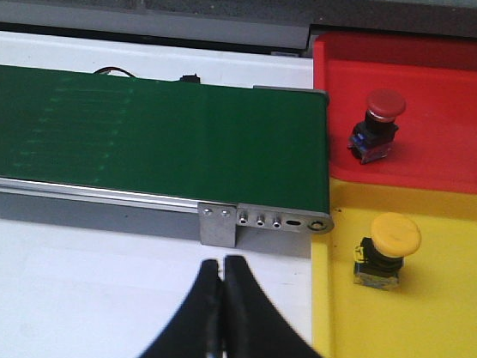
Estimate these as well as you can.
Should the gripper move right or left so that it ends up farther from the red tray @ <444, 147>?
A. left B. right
A
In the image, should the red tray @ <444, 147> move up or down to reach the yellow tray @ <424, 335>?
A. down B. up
A
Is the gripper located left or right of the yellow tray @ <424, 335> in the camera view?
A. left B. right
A
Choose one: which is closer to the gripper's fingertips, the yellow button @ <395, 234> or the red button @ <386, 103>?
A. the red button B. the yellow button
B
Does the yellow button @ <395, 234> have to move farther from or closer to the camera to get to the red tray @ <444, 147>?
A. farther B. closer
A
